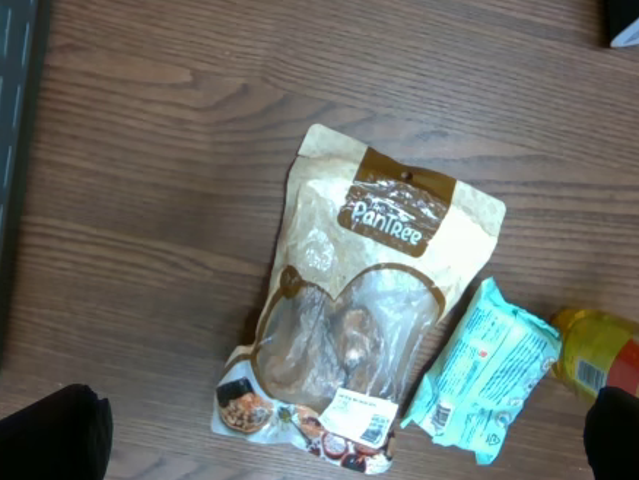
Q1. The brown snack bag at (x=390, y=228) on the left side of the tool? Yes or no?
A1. No.

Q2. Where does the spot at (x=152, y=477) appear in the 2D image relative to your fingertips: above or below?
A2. Below.

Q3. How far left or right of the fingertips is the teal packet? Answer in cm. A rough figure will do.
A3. Right: 12 centimeters.

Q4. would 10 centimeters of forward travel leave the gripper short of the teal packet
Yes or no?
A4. Yes.

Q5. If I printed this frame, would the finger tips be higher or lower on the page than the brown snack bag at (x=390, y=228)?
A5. Lower.

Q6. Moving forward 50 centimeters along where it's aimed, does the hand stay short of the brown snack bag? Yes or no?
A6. No.

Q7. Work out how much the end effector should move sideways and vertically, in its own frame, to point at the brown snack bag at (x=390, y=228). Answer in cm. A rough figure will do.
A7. Right: 4 centimeters and down: 6 centimeters.

